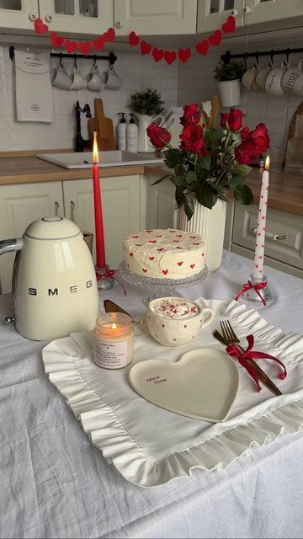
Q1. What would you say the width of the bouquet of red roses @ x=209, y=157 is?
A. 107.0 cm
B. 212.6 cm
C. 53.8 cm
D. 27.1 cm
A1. D

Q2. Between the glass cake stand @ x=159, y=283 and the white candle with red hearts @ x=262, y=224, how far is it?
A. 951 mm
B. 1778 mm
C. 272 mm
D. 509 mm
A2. C

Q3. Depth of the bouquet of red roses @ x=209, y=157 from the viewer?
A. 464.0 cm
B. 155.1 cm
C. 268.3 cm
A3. B

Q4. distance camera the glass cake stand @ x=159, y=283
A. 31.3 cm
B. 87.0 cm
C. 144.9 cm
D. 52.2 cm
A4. C

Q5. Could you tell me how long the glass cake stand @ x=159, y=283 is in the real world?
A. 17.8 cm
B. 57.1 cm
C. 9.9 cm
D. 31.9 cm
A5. A

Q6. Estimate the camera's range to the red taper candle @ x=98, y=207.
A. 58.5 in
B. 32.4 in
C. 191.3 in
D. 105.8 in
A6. A

